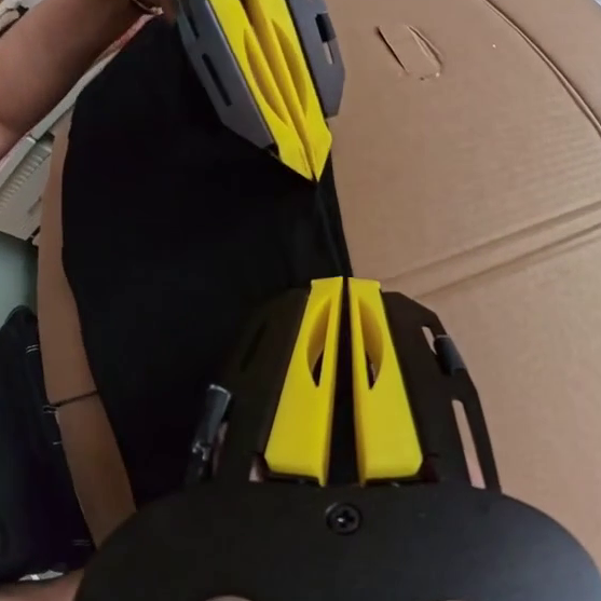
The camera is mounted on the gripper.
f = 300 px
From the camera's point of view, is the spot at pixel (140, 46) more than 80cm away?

No.

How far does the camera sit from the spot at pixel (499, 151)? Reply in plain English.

Maybe 24.1cm.

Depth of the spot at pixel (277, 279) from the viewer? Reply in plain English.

The camera is 26.8cm from the spot at pixel (277, 279).

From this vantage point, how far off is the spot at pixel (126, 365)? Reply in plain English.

The depth is 31.1cm.

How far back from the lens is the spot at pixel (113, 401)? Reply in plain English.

The depth is 31.4cm.

